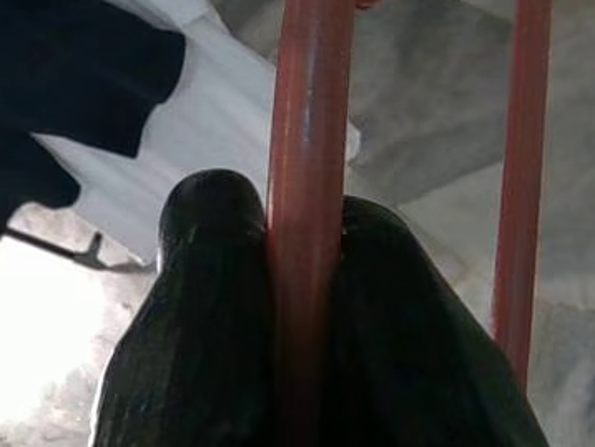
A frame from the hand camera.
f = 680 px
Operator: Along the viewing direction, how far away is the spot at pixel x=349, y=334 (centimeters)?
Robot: It's roughly 6.6cm from the lens.
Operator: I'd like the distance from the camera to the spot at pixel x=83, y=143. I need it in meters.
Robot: Approximately 0.769m.
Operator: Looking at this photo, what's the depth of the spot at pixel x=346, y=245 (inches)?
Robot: Approximately 2.9in.
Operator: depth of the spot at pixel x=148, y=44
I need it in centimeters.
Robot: 69.5cm, roughly.
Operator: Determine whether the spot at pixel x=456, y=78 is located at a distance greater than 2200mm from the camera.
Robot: No
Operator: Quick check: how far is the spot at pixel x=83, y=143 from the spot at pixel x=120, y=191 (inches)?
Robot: It comes to 5.8in.
